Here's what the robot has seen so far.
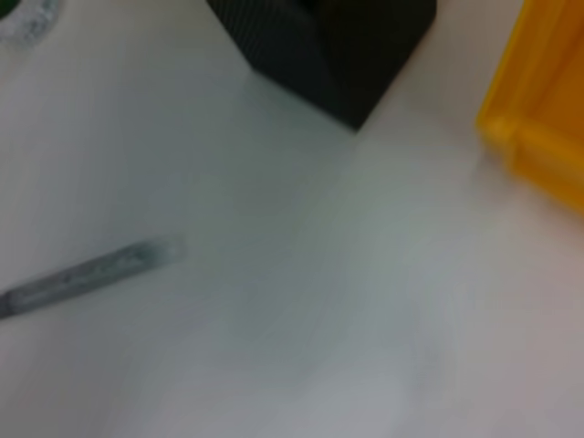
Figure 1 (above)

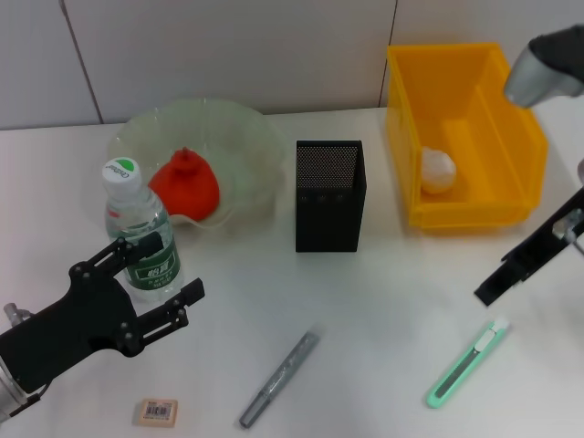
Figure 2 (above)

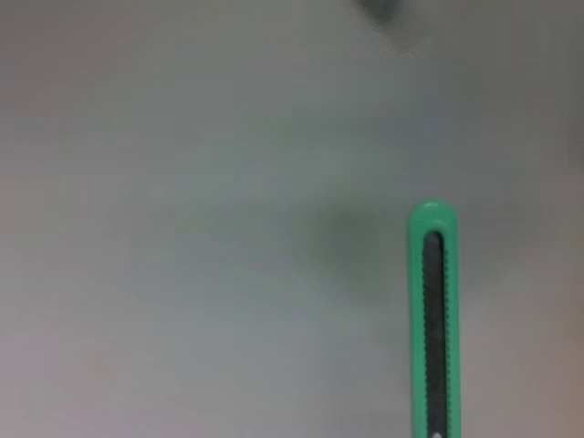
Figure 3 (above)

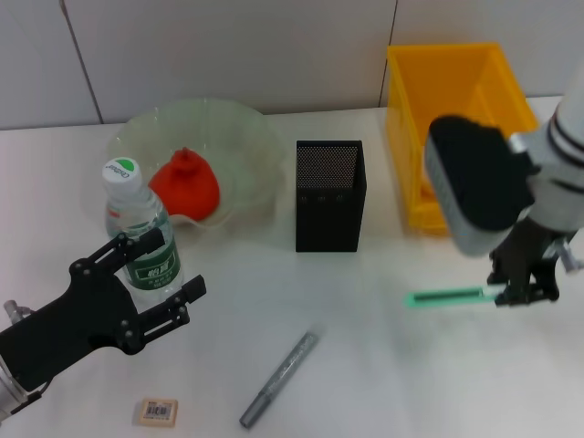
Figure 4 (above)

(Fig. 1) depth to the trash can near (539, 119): 26 cm.
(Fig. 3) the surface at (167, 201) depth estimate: 23 cm.
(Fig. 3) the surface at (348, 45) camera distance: 24 cm.
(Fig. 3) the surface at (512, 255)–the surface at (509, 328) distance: 3 cm.
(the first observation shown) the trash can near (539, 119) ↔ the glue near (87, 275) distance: 24 cm.
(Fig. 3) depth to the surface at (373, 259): 24 cm.
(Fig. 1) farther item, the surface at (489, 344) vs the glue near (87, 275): The glue near (87, 275).
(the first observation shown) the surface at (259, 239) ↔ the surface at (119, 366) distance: 10 cm.
